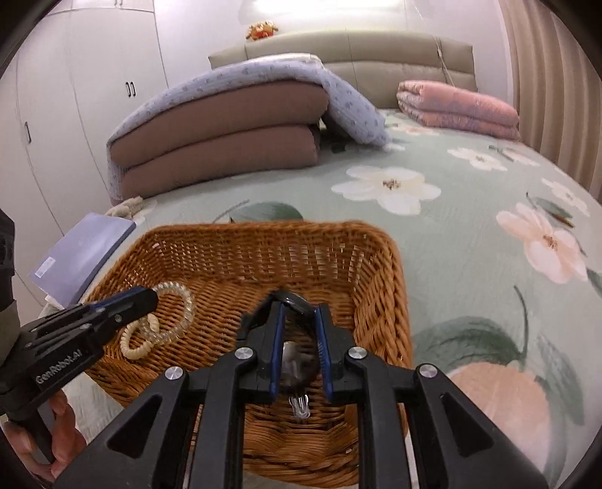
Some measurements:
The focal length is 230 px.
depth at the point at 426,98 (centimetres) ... 74
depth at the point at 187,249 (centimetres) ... 24
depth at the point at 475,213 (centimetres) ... 29
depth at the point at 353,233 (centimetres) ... 19
